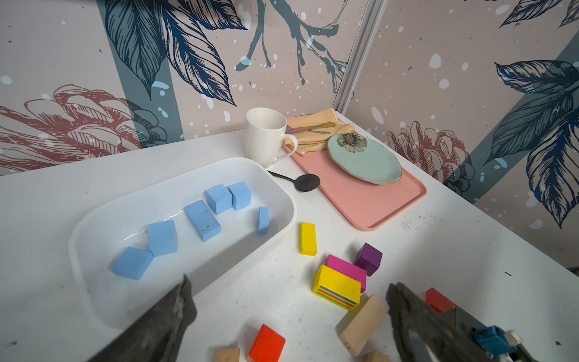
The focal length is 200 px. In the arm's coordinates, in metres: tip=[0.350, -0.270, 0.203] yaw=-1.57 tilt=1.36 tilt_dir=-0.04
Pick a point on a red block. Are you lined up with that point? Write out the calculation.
Red block: pixel (268, 343)
Where the gripper would land if lowered vertically: below the image
Error right in the image ≈ 0.012 m
Error up in the image ≈ 0.020 m
Image right, in the arm's axes = (cos(yaw), sin(yaw)) = (cos(-1.57), sin(-1.57)) = (0.001, -1.000)
Image up, in the arm's axes = (-sin(yaw), cos(yaw)) = (1.000, 0.001)
Move = error right * image right + error up * image up = 0.012 * (0.001, -1.000) + 0.020 * (1.000, 0.001) = (0.020, -0.012) m
Target = tip + move = (0.350, -0.270) + (0.020, -0.012) = (0.370, -0.282) m
Distance to move = sqrt(0.020^2 + (-0.012)^2) = 0.023 m
Lined up (within 0.02 m)? 0.023 >= 0.02, so no
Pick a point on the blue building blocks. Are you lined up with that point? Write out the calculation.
Blue building blocks: pixel (202, 220)
Where the gripper would land if lowered vertically: below the image
Error right in the image ≈ -0.100 m
Error up in the image ≈ 0.159 m
Image right, in the arm's axes = (cos(yaw), sin(yaw)) = (cos(-1.57), sin(-1.57)) = (0.001, -1.000)
Image up, in the arm's axes = (-sin(yaw), cos(yaw)) = (1.000, 0.001)
Move = error right * image right + error up * image up = -0.100 * (0.001, -1.000) + 0.159 * (1.000, 0.001) = (0.159, 0.100) m
Target = tip + move = (0.350, -0.270) + (0.159, 0.100) = (0.509, -0.170) m
Distance to move = sqrt(0.159^2 + 0.100^2) = 0.188 m
Lined up (within 0.02 m)? 0.188 >= 0.02, so no
